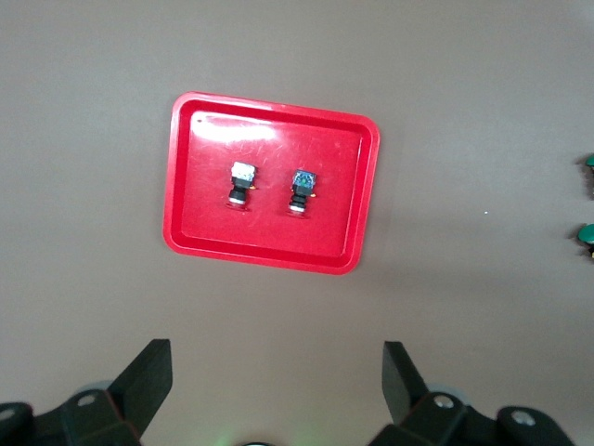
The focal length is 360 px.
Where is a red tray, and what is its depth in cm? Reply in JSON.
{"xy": [269, 237], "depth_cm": 62.9}
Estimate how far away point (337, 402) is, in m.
0.689
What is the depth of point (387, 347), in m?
0.143
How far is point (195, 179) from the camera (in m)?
0.610
